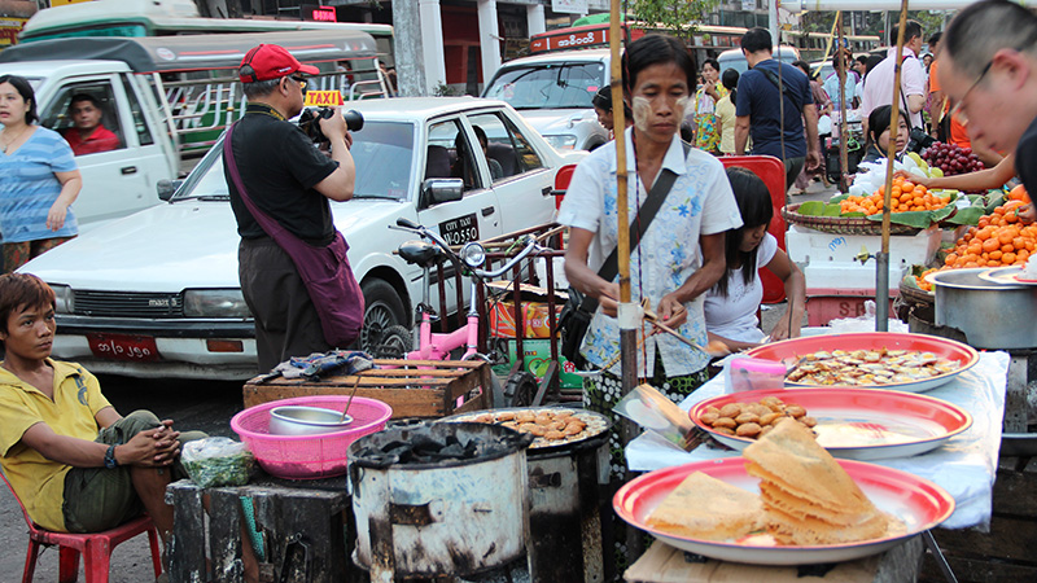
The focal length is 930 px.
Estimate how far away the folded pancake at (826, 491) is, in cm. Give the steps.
Edges: (780, 420), (888, 536)
Actual size ≈ 30.7 cm
Size in the image = √((888 - 780)² + (536 - 420)²) = 158 px
Distance from the camera = focal length × actual size / size in the image = 930 × 30.7 / 158 = 180.7 cm
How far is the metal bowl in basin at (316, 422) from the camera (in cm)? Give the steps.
Edges: (268, 420), (352, 420)
Actual size ≈ 26.1 cm
Size in the image = 352 - 268 = 84 px
Distance from the camera = focal length × actual size / size in the image = 930 × 26.1 / 84 = 289.0 cm
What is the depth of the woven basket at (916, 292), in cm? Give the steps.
Edges: (899, 292), (934, 292)
Actual size ≈ 15.8 cm
Size in the image = 934 - 899 = 35 px
Distance from the camera = focal length × actual size / size in the image = 930 × 15.8 / 35 = 419.8 cm
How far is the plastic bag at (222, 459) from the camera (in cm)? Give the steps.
Edges: (180, 461), (255, 461)
Actual size ≈ 22.5 cm
Size in the image = 255 - 180 = 75 px
Distance from the camera = focal length × actual size / size in the image = 930 × 22.5 / 75 = 279.0 cm
